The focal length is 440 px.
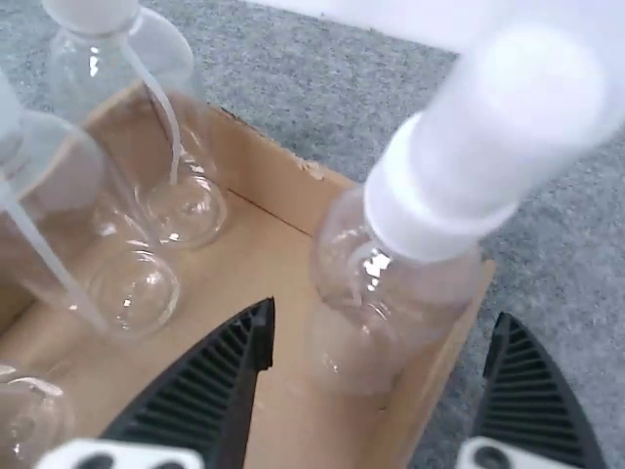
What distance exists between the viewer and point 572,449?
0.077 meters

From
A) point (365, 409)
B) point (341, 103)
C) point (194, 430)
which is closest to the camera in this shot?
point (194, 430)

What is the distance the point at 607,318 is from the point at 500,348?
0.414 feet

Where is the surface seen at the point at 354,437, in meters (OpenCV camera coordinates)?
(0.013, 0.078, 0.170)

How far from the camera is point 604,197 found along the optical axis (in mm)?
227

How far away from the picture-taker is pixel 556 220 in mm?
220

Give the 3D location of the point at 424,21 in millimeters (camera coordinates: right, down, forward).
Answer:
(74, -153, 317)

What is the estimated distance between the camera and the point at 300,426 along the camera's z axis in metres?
0.170

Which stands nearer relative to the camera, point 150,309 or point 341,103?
point 150,309

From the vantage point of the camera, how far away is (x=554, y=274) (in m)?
0.206

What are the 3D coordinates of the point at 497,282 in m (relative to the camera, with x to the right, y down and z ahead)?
(0.082, 0.022, 0.204)

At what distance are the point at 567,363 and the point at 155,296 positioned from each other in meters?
0.180

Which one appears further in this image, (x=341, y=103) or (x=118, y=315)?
(x=341, y=103)

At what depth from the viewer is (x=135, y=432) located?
0.262 feet

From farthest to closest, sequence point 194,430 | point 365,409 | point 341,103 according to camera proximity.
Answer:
point 341,103
point 365,409
point 194,430

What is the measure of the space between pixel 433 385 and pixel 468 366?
63 millimetres

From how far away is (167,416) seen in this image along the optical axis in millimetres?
86

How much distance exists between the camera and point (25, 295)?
0.614 ft

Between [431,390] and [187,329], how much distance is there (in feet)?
0.350

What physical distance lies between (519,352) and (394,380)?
0.269 ft

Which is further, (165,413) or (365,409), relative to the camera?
(365,409)

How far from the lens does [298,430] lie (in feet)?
0.555

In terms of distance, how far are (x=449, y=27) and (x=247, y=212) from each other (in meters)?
0.210
